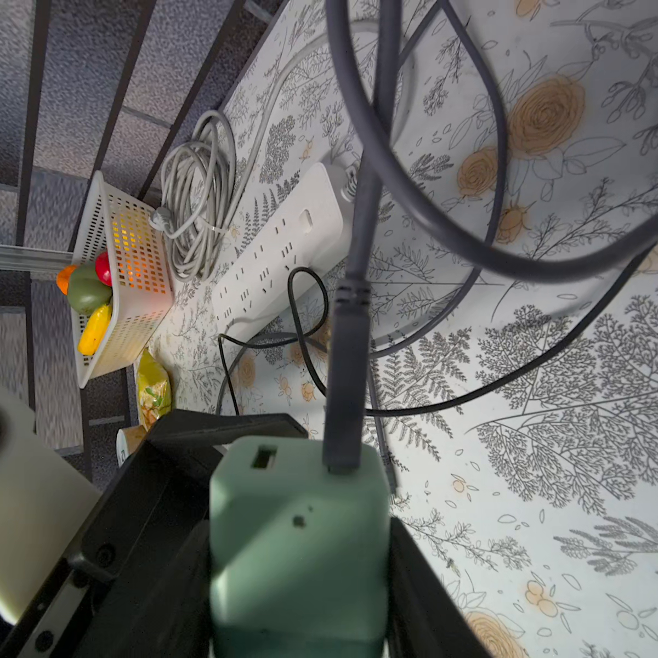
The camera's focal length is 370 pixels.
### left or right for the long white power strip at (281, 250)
left

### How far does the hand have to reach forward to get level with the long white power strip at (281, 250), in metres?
0.288

